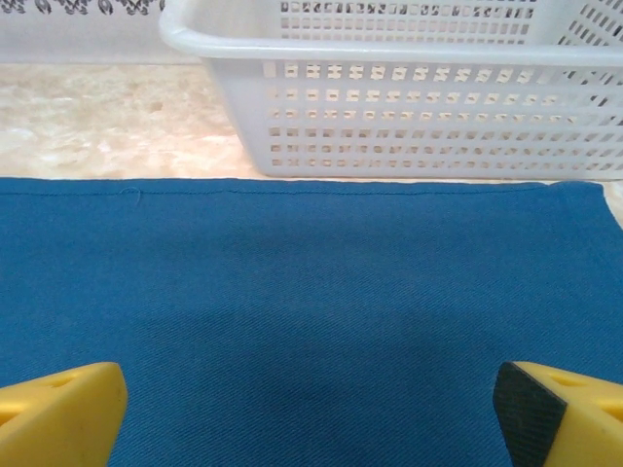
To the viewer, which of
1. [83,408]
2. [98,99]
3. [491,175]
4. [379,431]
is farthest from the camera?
[98,99]

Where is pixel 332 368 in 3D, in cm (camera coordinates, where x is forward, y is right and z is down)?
(17.3, 0.9, 5.9)

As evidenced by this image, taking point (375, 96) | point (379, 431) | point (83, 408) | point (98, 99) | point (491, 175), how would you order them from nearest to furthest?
1. point (83, 408)
2. point (379, 431)
3. point (375, 96)
4. point (491, 175)
5. point (98, 99)

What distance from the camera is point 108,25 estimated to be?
1.254 ft

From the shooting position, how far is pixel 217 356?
175 mm

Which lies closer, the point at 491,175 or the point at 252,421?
the point at 252,421

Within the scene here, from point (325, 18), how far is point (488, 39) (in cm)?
16.9

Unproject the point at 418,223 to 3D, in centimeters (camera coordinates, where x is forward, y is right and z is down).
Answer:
(23.6, 6.6, -0.9)

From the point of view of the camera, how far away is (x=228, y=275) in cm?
20.6

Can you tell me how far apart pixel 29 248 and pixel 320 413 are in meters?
0.18

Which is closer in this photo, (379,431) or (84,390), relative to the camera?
(84,390)

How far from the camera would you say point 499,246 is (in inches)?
8.88

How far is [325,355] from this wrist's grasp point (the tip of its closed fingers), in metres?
0.09

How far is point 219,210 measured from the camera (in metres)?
0.24

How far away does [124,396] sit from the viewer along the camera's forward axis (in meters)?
0.09

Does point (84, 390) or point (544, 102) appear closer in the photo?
point (84, 390)

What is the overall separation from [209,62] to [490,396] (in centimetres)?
19.7

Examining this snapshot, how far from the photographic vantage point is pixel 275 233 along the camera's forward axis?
0.746ft

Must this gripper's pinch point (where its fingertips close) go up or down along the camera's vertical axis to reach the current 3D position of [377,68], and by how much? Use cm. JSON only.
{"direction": "up", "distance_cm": 11.6}

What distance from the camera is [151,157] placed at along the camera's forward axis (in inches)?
10.92

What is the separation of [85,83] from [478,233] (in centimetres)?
36.3

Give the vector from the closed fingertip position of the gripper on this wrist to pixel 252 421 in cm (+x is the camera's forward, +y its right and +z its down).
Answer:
(6.4, -2.5, 4.1)

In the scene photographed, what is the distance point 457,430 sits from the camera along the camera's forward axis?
15.6 cm

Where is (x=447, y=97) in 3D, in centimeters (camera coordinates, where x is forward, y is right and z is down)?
(19.6, 7.0, -7.2)

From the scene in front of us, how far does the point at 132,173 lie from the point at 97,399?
213mm

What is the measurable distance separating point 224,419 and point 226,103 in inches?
6.14

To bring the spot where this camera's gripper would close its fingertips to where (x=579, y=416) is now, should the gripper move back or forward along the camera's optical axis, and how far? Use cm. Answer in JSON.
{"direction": "back", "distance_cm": 2.6}
